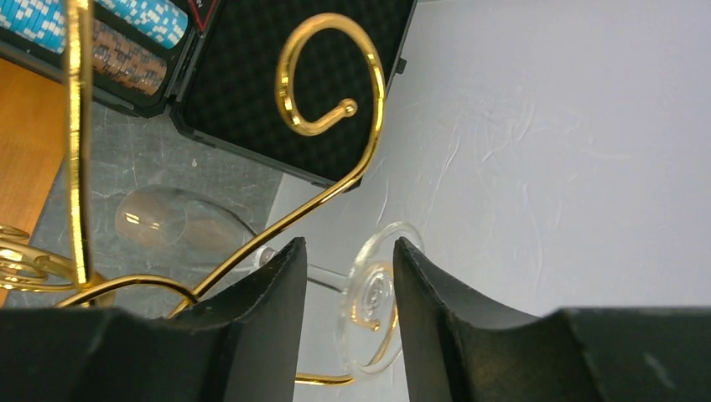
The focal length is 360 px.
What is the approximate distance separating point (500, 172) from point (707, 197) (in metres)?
0.191

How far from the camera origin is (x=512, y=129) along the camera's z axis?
1.505ft

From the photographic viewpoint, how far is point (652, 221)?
362 mm

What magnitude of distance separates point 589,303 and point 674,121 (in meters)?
0.211

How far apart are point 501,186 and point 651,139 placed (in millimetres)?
156

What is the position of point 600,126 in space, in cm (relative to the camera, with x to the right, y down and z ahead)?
(28.1, -8.6, 40.9)

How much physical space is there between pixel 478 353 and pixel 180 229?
46.0cm

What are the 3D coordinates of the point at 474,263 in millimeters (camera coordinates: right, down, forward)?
(147, 74, 438)

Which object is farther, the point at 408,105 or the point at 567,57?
the point at 408,105

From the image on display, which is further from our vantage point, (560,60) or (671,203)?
(560,60)

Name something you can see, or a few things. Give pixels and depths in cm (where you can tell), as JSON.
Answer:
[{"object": "wine glass", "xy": [369, 301]}, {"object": "pale wall", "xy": [545, 167], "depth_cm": 42.6}]

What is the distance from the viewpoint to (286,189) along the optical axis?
1.914ft

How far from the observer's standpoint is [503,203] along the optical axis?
0.439m

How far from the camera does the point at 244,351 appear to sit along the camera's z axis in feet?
0.204

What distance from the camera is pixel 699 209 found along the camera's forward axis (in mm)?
346

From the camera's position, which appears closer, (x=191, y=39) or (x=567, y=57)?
(x=191, y=39)

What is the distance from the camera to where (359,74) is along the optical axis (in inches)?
17.05

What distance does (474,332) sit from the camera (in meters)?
0.049
